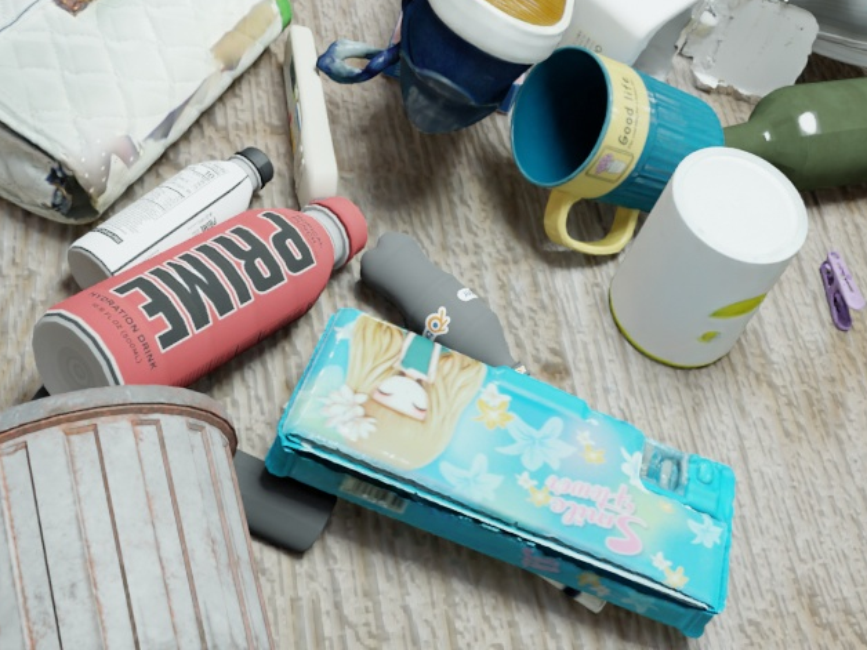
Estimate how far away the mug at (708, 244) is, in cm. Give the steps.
Opposite edges: (768, 162), (640, 352)
Actual size across the line of sight ≈ 13.0 cm
Size in pixels = sqrt((768 - 640)^2 + (352 - 162)^2) = 229 px
Focal length ≈ 1270 px
Distance = focal length * actual size / size in pixels = 1270 * 13.0 / 229 = 72.1 cm
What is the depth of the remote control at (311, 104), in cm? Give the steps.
Opposite edges: (299, 24), (316, 201)
Actual size across the line of sight ≈ 10.3 cm
Size in pixels = sqrt((316 - 299)^2 + (201 - 24)^2) = 178 px
Distance = focal length * actual size / size in pixels = 1270 * 10.3 / 178 = 73.5 cm
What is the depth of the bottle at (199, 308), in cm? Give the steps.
Opposite edges: (40, 382), (366, 221)
Actual size across the line of sight ≈ 18.0 cm
Size in pixels = sqrt((366 - 40)^2 + (382 - 221)^2) = 364 px
Distance = focal length * actual size / size in pixels = 1270 * 18.0 / 364 = 62.8 cm
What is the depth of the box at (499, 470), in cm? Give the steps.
Opposite edges: (295, 384), (730, 553)
Actual size across the line of sight ≈ 23.0 cm
Size in pixels = sqrt((730 - 295)^2 + (553 - 384)^2) = 467 px
Distance = focal length * actual size / size in pixels = 1270 * 23.0 / 467 = 62.5 cm
